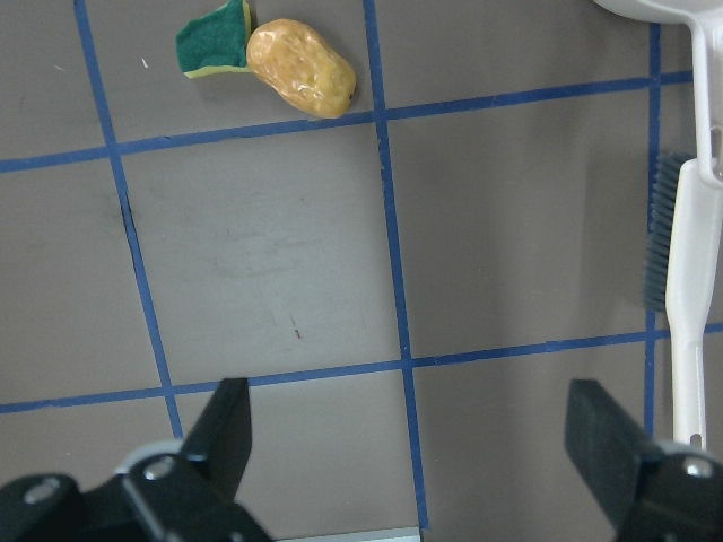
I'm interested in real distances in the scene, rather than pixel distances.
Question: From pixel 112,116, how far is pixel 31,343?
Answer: Somewhere around 0.237 meters.

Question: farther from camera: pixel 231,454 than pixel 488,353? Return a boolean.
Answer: False

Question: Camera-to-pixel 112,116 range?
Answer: Depth: 0.460 meters.

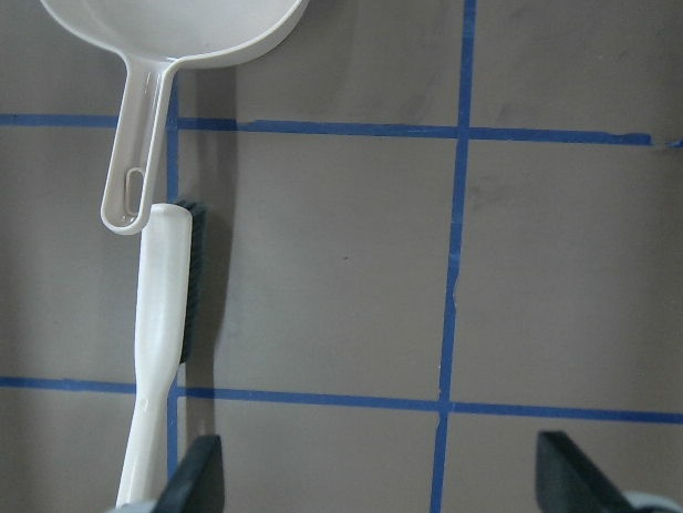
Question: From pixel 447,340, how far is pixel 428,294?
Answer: Somewhere around 0.044 meters.

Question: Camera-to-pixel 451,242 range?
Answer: Depth: 0.438 meters.

